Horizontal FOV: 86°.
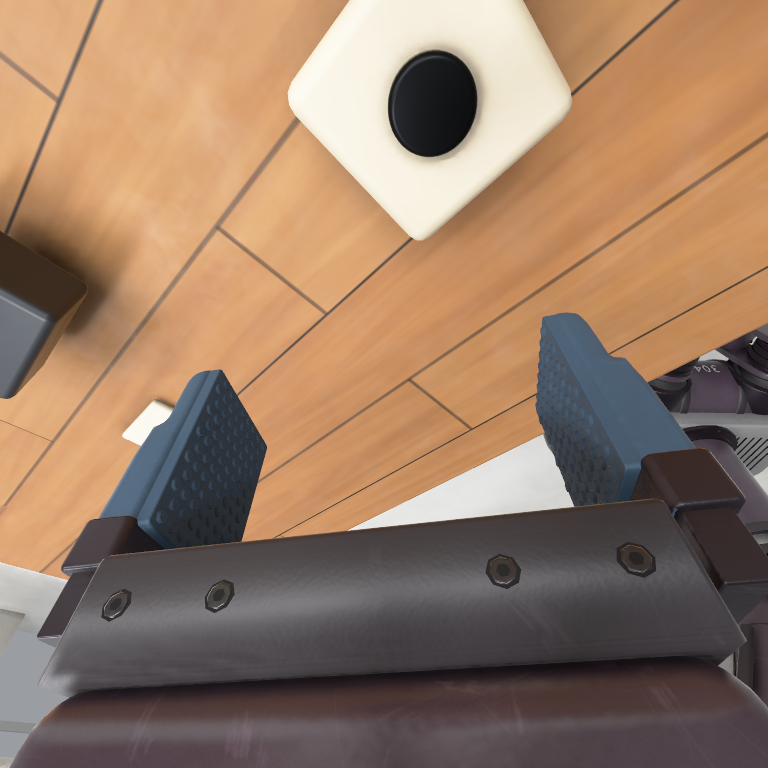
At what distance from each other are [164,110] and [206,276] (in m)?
0.14

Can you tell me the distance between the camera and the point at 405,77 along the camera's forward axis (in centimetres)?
22.4

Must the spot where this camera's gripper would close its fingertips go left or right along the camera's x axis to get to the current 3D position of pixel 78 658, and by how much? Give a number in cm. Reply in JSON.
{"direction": "left", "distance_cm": 4.6}

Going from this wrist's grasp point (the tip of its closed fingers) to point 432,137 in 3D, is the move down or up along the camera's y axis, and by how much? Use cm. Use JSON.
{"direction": "up", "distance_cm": 14.9}

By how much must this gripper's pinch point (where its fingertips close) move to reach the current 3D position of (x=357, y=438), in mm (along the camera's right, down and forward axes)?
(-38, 75, 442)

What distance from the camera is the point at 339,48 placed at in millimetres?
224

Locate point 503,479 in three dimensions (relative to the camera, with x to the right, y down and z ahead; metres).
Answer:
(0.592, 0.473, 2.023)

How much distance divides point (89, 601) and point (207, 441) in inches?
1.89

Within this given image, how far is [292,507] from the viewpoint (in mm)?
702

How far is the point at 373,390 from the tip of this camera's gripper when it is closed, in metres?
0.38

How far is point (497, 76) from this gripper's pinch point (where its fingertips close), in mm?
213

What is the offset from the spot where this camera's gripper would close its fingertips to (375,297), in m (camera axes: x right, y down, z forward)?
(-0.009, -0.090, 0.286)

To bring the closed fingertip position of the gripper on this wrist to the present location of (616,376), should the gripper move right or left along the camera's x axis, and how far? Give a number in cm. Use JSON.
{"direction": "right", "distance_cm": 5.0}

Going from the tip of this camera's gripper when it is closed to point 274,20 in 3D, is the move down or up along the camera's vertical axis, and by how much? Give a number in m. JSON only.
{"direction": "up", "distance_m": 0.244}

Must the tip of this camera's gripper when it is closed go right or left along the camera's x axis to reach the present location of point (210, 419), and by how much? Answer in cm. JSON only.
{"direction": "left", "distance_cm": 4.9}

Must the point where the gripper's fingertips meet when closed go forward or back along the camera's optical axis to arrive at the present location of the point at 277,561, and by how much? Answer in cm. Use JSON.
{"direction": "back", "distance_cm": 6.6}

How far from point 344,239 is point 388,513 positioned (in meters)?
2.06

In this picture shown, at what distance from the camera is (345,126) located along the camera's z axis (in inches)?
9.80

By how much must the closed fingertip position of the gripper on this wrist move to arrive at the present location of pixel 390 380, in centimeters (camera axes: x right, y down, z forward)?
(0.7, -0.6, 36.6)

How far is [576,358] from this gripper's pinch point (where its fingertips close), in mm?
57
